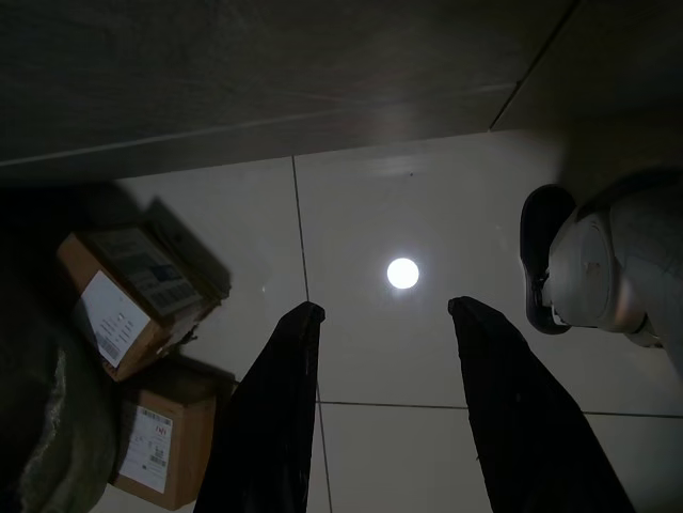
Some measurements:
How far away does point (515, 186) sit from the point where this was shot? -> Depth: 58.3 cm.
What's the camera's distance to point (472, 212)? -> The depth is 60.2 cm.
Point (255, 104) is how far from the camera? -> Estimated at 30.6 cm.
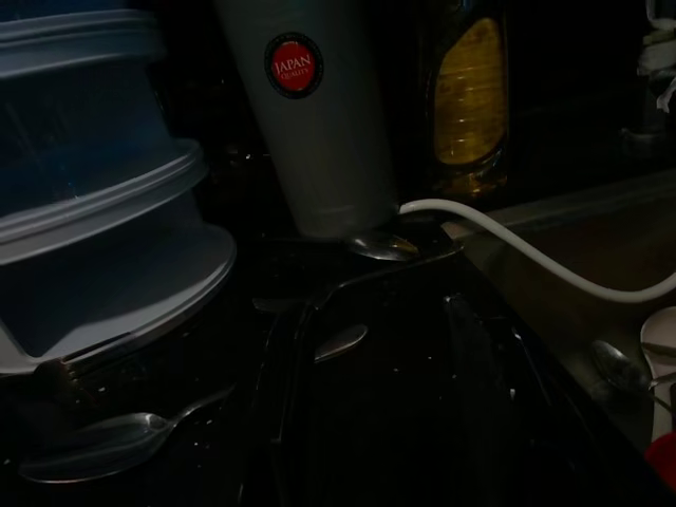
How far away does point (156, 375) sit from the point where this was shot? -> Depth: 28.9 cm.
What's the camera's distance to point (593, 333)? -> The depth is 45.4 cm.
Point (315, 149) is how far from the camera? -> Estimated at 36.9 cm.
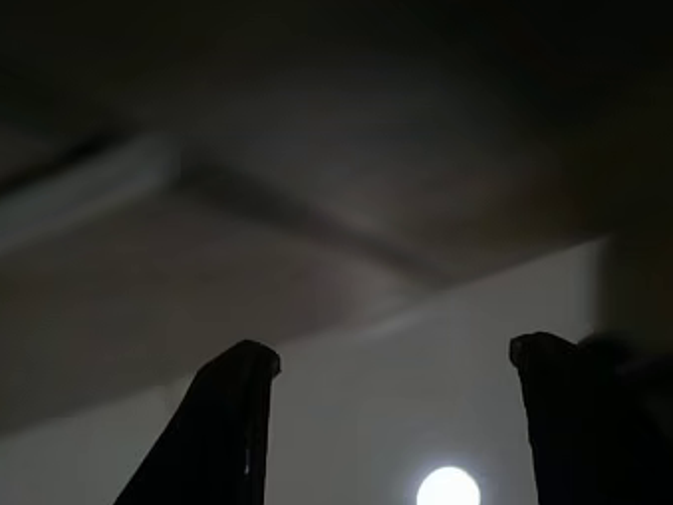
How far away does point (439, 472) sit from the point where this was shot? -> Depth: 65.7 cm.
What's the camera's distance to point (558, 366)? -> The depth is 9.6 cm.
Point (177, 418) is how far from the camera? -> Estimated at 8.4 cm.
